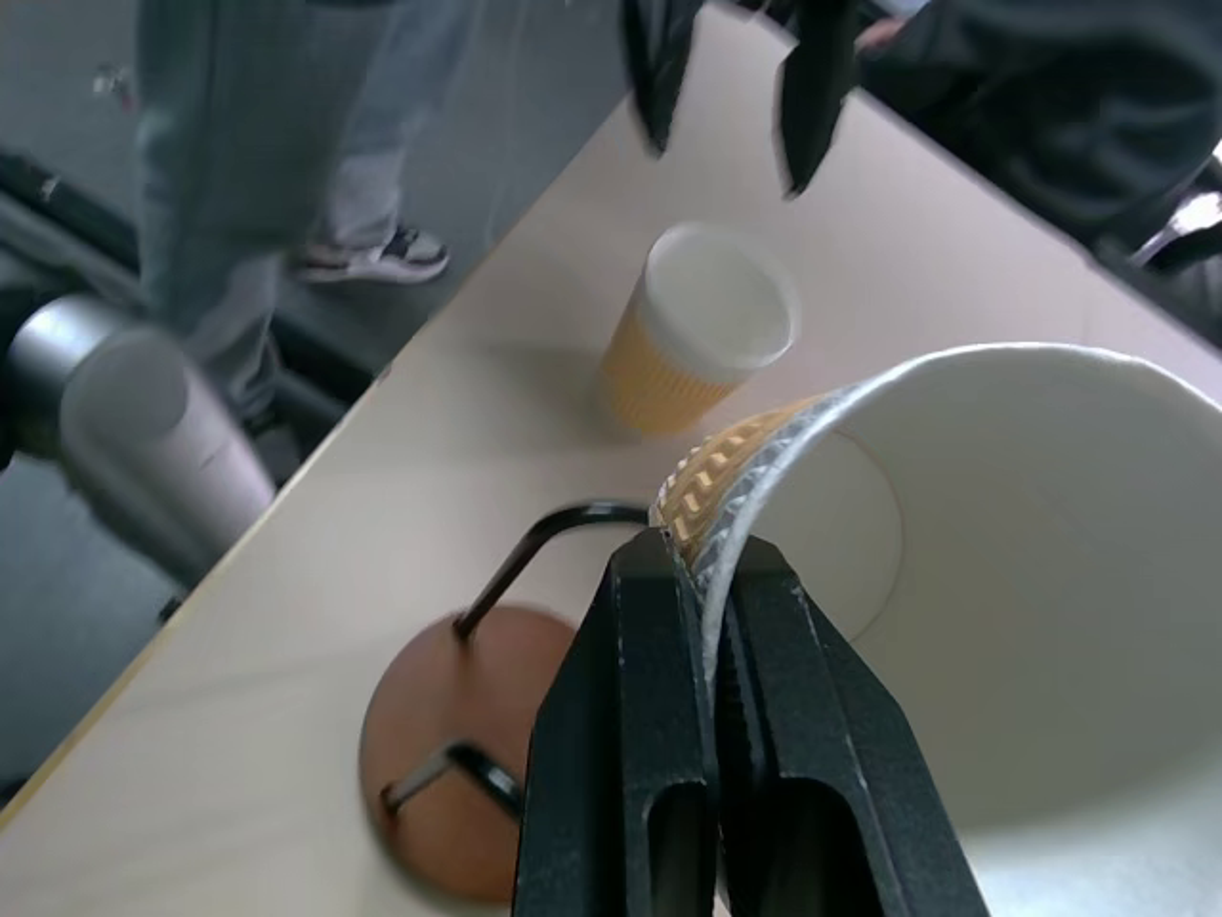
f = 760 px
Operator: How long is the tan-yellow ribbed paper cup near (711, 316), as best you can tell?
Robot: The longest visible dimension of the tan-yellow ribbed paper cup near (711, 316) is 9.6 cm.
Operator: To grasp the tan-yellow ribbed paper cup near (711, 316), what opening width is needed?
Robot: A grasp on the tan-yellow ribbed paper cup near (711, 316) requires a jaw opening of about 6.3 cm.
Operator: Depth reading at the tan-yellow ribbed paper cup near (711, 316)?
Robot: The tan-yellow ribbed paper cup near (711, 316) sits 32.2 cm from the camera.
